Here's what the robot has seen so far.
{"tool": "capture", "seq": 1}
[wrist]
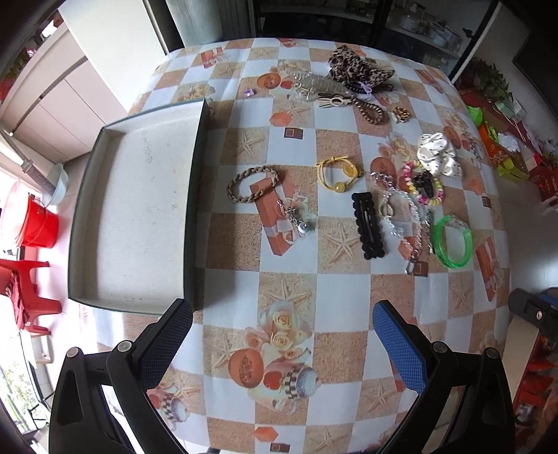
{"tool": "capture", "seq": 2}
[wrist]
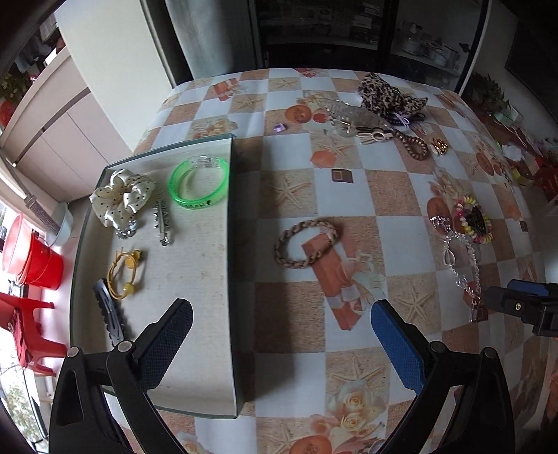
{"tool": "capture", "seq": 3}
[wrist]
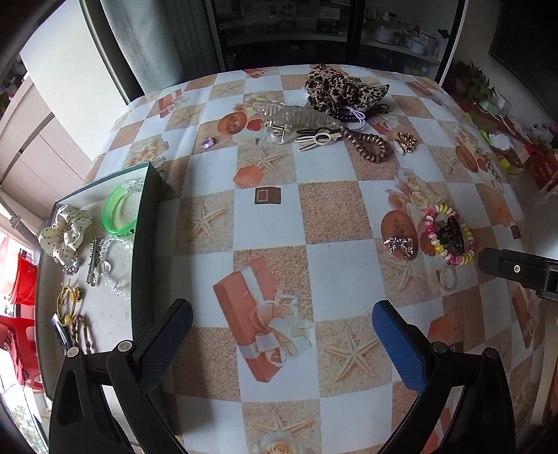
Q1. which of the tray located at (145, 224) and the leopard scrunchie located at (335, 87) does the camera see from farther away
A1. The leopard scrunchie

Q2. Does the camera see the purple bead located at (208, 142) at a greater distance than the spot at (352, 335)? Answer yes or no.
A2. Yes

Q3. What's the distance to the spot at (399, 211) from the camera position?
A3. 194 mm

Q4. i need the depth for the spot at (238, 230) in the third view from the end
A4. 244 mm

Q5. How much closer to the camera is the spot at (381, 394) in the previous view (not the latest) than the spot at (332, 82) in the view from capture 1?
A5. 123 mm

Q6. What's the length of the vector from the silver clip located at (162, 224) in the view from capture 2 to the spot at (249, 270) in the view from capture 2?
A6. 111 mm

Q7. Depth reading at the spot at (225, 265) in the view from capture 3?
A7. 183 mm

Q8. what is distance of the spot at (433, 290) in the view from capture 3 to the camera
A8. 162 mm

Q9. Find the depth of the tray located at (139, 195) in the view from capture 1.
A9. 247 mm

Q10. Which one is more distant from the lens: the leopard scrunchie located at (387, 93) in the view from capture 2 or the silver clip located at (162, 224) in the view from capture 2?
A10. The leopard scrunchie

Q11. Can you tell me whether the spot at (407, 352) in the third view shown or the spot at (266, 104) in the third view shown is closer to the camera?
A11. The spot at (407, 352) in the third view shown

